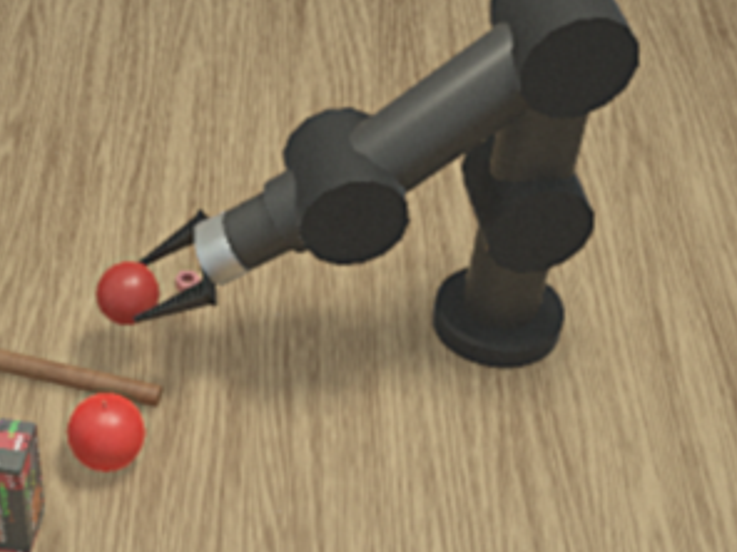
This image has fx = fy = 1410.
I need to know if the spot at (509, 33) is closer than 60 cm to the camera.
no

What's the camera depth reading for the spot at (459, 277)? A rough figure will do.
166 cm

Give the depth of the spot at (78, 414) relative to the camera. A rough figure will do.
141 cm

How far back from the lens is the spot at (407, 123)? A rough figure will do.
139 cm

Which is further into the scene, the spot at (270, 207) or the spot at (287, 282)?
the spot at (287, 282)

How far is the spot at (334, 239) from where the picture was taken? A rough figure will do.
142 cm

